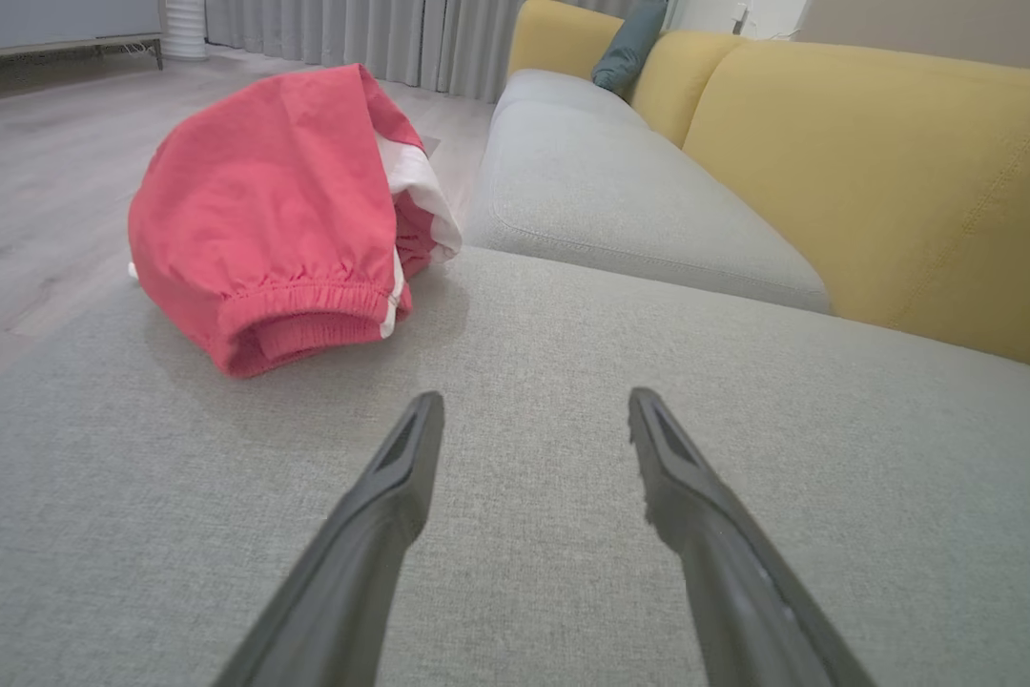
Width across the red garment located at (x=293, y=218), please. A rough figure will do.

The red garment located at (x=293, y=218): about 7 inches.

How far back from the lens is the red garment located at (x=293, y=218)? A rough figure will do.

9 inches or so.

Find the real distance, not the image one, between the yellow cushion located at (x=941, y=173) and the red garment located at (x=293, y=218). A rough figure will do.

I'd say 31 inches.

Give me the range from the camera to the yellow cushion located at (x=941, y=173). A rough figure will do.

It's about 24 inches away.

